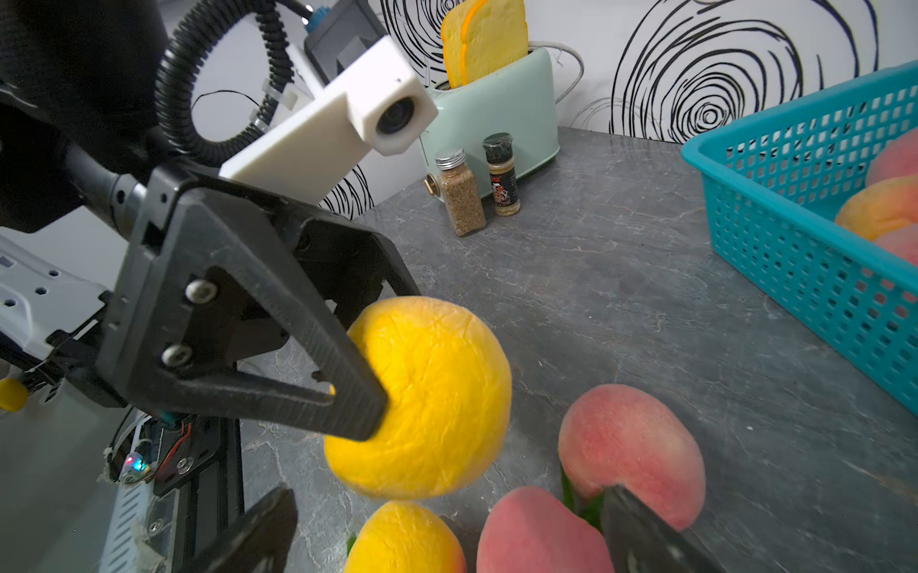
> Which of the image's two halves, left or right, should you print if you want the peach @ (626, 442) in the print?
right
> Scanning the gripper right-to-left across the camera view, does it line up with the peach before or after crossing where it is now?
before
